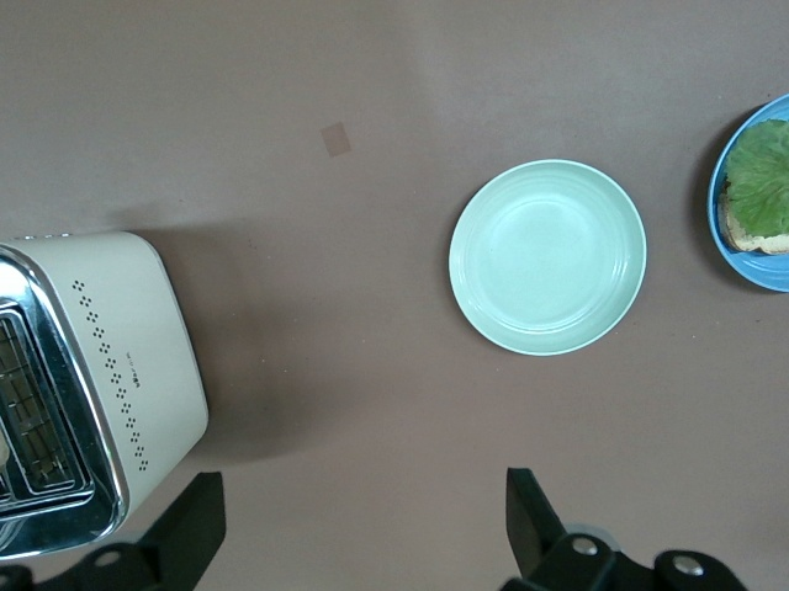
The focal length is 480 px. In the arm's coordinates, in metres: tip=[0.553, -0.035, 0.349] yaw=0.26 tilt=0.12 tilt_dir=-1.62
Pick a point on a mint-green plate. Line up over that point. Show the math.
Mint-green plate: pixel (549, 246)
Going straight down, the gripper lands at: (401, 290)
Gap right in the image ≈ 0.155 m
Gap up in the image ≈ 0.045 m
Image right, in the arm's axes = (cos(yaw), sin(yaw)) = (cos(0.26), sin(0.26)) = (0.966, 0.257)
Image up, in the arm's axes = (-sin(yaw), cos(yaw)) = (-0.257, 0.966)
Move = gap right × image right + gap up × image up = 0.155 × (0.966, 0.257) + 0.045 × (-0.257, 0.966) = (0.138, 0.083) m
Goal = tip + move = (0.553, -0.035) + (0.138, 0.083) = (0.691, 0.048) m
Length of the move = √(0.138² + 0.083²) = 0.161 m
Already lined up (within 0.02 m)? 0.161 ≥ 0.02, so no
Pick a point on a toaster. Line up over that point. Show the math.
Toaster: pixel (102, 399)
Going straight down, the gripper lands at: (401, 290)
Gap right in the image ≈ -0.227 m
Gap up in the image ≈ -0.051 m
Image right, in the arm's axes = (cos(yaw), sin(yaw)) = (cos(0.26), sin(0.26)) = (0.966, 0.257)
Image up, in the arm's axes = (-sin(yaw), cos(yaw)) = (-0.257, 0.966)
Move = gap right × image right + gap up × image up = -0.227 × (0.966, 0.257) + (-0.051) × (-0.257, 0.966) = (-0.206, -0.108) m
Goal = tip + move = (0.553, -0.035) + (-0.206, -0.108) = (0.347, -0.143) m
Length of the move = √((-0.206)² + (-0.108)²) = 0.233 m
Already lined up (within 0.02 m)? 0.233 ≥ 0.02, so no
